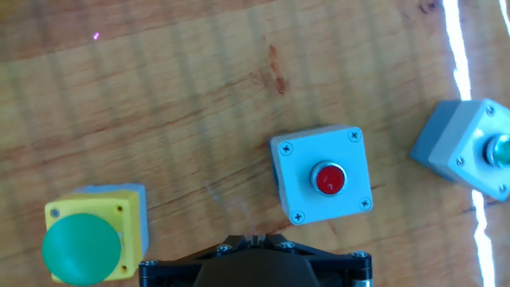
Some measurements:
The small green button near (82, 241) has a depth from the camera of 0.29 metres.
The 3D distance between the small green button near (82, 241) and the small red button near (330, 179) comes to 0.21 metres.
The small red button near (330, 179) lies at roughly 0.30 metres from the camera.
